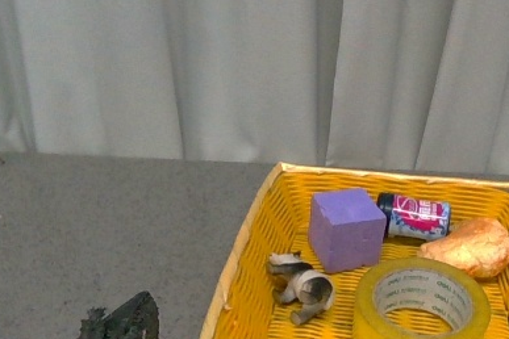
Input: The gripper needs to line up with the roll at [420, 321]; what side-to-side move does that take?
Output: right 7.8 cm
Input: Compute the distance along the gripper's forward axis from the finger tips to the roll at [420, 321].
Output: ~28.9 cm
